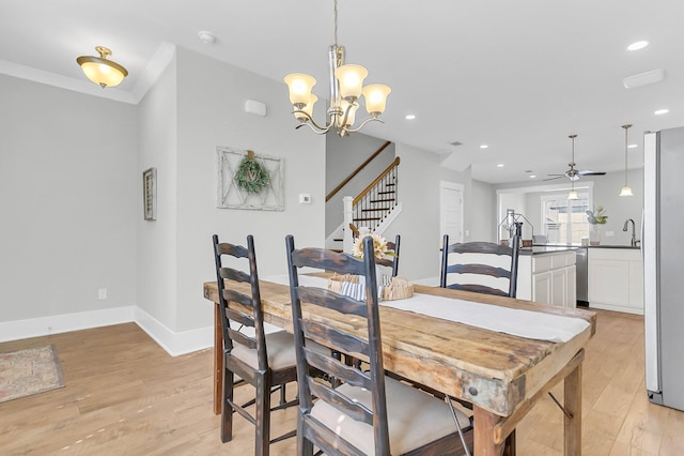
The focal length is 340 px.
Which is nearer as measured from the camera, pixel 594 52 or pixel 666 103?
pixel 594 52

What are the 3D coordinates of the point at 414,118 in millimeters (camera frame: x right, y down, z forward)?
(1029, -1563, 4867)

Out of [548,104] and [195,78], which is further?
[548,104]

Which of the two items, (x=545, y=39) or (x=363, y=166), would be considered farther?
(x=363, y=166)

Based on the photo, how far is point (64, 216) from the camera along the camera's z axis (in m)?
3.71

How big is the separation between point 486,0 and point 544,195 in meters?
11.5

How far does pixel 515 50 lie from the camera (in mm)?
3037

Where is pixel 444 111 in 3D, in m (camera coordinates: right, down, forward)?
(1.38, -1.57, 4.61)

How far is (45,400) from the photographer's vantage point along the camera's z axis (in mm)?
2205

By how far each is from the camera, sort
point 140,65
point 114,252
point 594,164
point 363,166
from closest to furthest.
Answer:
point 140,65 → point 114,252 → point 363,166 → point 594,164

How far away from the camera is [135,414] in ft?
6.72

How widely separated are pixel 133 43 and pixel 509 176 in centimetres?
925

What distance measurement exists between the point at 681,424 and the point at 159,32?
4.49m

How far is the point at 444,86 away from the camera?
381 centimetres

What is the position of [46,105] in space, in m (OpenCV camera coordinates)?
(-3.12, -1.29, 3.60)

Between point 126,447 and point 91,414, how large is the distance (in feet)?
1.66

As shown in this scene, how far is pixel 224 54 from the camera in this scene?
3158 mm

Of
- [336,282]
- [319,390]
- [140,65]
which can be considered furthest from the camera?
[140,65]

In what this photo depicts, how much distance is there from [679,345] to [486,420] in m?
2.11

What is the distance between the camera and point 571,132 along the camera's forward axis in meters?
5.41

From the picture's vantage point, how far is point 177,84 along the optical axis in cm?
304

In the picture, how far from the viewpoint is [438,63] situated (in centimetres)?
331

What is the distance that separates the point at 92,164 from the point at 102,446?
323 centimetres
